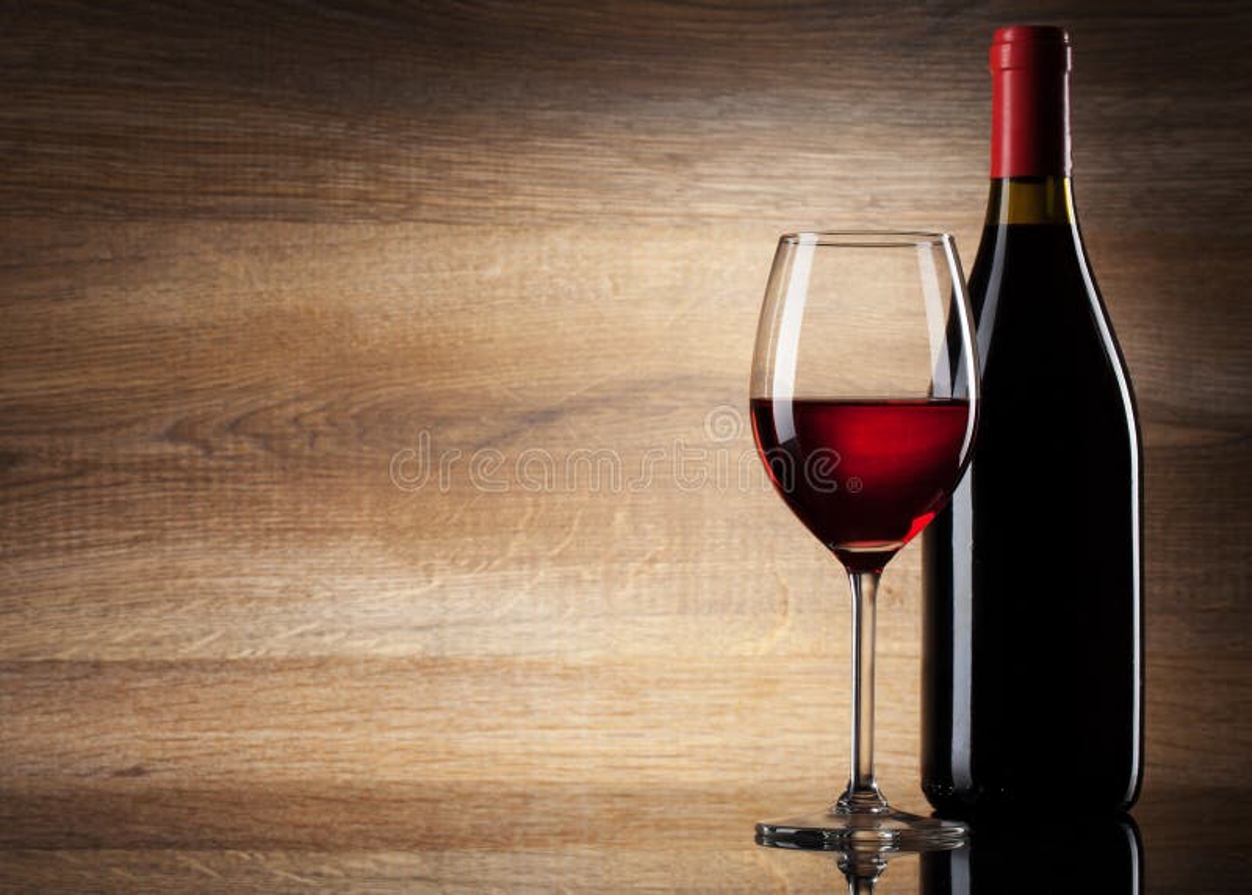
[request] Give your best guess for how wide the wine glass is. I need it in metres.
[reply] Around 0.076 m across.
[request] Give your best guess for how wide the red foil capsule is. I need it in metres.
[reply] Around 0.029 m across.
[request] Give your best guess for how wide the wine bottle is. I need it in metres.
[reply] Around 0.072 m across.
